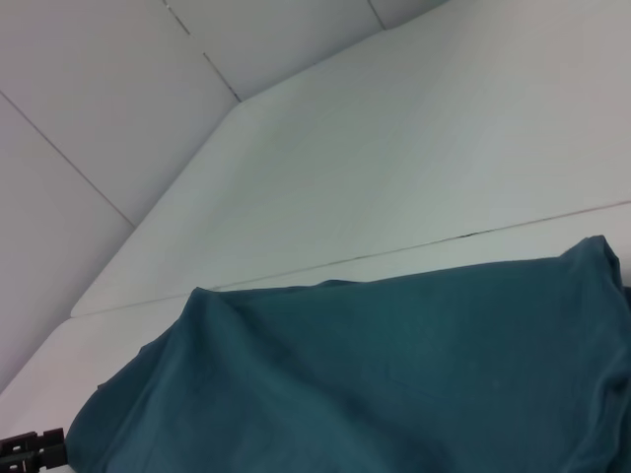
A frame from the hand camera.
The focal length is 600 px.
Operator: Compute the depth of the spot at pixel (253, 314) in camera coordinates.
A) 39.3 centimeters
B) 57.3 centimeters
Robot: B
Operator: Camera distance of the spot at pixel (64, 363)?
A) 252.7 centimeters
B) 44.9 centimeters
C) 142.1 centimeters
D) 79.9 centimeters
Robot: D
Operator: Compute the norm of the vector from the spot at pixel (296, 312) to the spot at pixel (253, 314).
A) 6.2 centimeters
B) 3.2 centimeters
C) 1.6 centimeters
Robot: A
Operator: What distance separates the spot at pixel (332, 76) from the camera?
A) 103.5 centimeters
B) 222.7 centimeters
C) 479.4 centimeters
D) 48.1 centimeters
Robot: A
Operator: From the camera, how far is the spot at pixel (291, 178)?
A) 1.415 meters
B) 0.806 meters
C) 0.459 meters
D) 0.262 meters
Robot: B
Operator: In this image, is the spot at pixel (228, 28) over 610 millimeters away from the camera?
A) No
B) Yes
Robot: B
